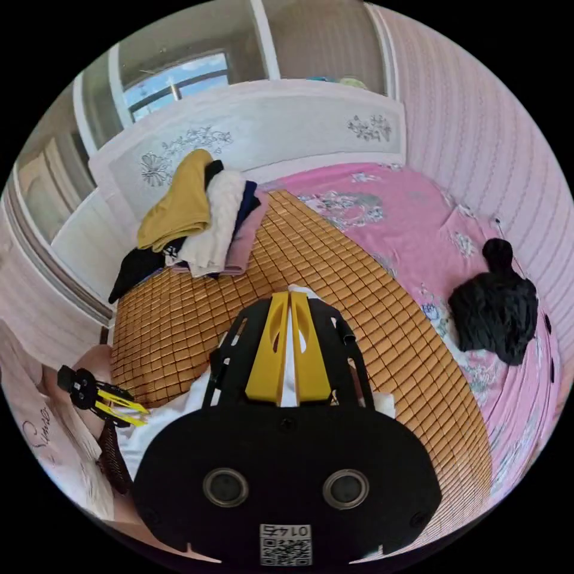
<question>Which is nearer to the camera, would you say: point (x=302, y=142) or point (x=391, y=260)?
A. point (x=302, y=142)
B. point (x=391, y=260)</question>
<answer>B</answer>
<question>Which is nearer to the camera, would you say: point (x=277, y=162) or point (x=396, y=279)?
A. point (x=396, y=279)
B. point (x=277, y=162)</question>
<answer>A</answer>
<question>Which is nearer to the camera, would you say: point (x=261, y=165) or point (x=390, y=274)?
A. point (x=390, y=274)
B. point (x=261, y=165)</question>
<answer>A</answer>
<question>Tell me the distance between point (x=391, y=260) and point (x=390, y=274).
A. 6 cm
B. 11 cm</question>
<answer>A</answer>
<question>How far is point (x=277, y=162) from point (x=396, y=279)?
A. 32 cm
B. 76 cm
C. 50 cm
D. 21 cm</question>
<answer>B</answer>
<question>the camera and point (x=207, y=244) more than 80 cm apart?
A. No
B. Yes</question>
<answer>A</answer>
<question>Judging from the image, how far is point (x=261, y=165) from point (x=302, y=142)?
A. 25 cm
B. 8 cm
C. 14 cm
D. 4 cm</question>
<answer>A</answer>
